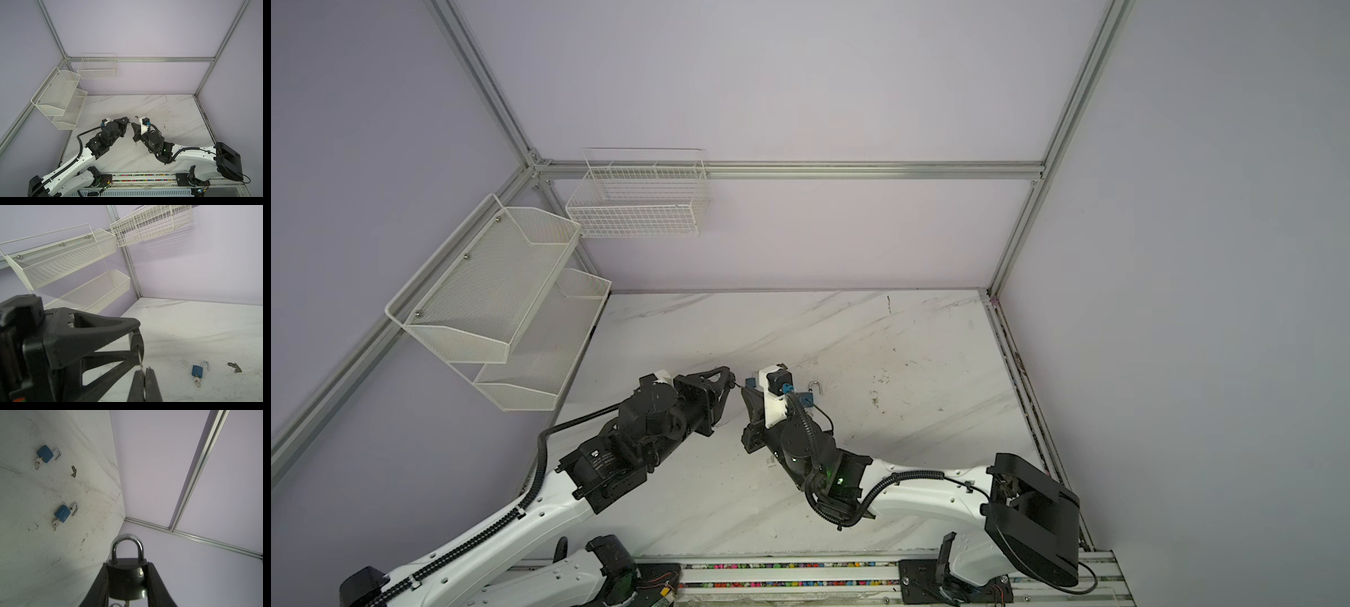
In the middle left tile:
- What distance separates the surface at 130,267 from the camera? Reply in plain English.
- Relative to the camera, the surface at 130,267 sits at a depth of 785 millimetres.
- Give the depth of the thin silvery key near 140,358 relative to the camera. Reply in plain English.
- The distance from the camera to the thin silvery key near 140,358 is 125 millimetres.
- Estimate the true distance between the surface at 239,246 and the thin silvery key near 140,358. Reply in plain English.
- The surface at 239,246 and the thin silvery key near 140,358 are 508 millimetres apart.
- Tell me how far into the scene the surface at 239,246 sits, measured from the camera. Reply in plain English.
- The z-distance from the camera to the surface at 239,246 is 405 millimetres.
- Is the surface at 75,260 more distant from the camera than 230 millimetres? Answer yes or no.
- yes
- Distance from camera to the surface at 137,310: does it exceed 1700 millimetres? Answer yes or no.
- no
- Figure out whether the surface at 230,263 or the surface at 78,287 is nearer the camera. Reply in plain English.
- Of the surface at 78,287 and the surface at 230,263, the shallower in depth is the surface at 230,263.
